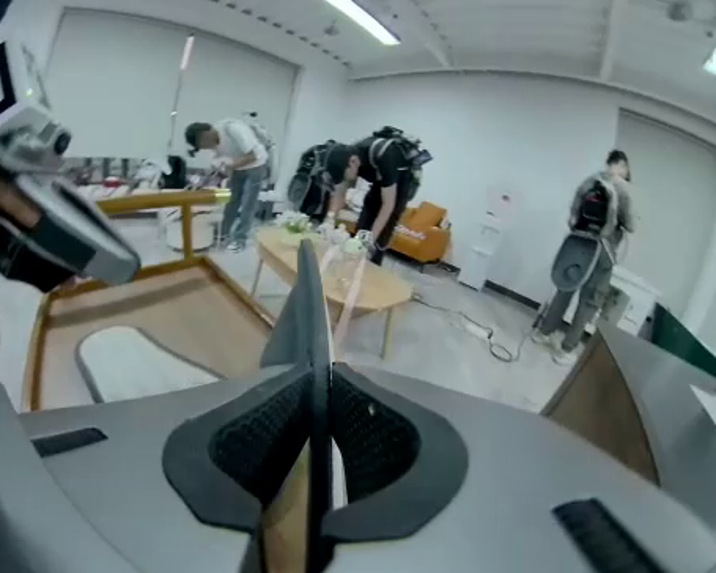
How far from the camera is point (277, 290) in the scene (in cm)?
166.2

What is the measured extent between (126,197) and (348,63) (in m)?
4.54

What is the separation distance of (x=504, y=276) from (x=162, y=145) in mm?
4562

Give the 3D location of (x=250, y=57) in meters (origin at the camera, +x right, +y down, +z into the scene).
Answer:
(-1.411, -3.182, 2.189)

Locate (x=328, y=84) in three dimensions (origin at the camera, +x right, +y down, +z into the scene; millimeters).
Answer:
(-398, -3311, 3062)

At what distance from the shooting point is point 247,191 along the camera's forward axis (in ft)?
6.43

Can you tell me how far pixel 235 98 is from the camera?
2394 millimetres

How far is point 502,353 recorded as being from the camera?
5.231ft

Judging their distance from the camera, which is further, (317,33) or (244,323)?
(317,33)

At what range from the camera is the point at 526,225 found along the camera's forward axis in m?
2.39

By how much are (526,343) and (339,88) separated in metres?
4.42

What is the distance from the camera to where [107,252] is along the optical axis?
0.10 meters

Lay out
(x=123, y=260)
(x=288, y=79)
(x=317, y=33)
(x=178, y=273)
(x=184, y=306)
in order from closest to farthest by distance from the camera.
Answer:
(x=123, y=260)
(x=184, y=306)
(x=178, y=273)
(x=317, y=33)
(x=288, y=79)

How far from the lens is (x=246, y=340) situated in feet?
0.90

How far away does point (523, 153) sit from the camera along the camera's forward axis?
7.255 ft

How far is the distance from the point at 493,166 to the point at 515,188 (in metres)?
0.37

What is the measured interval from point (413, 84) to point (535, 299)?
3.28m

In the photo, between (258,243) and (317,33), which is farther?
(317,33)

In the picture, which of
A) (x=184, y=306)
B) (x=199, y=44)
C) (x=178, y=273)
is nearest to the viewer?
(x=184, y=306)

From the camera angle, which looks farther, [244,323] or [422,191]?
[422,191]

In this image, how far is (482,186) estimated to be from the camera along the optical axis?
2600 mm

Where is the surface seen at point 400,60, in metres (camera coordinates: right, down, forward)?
(0.753, -3.255, 2.591)

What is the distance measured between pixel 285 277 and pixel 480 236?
2.26 metres
